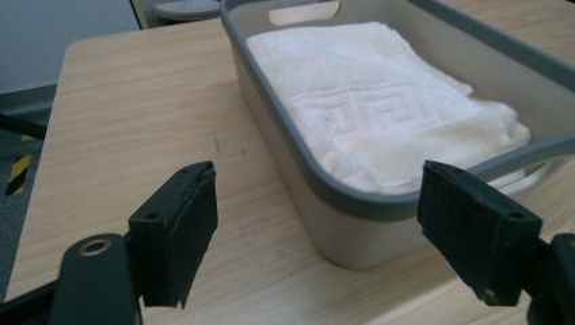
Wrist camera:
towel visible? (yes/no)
yes
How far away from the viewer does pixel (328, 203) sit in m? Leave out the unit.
0.133
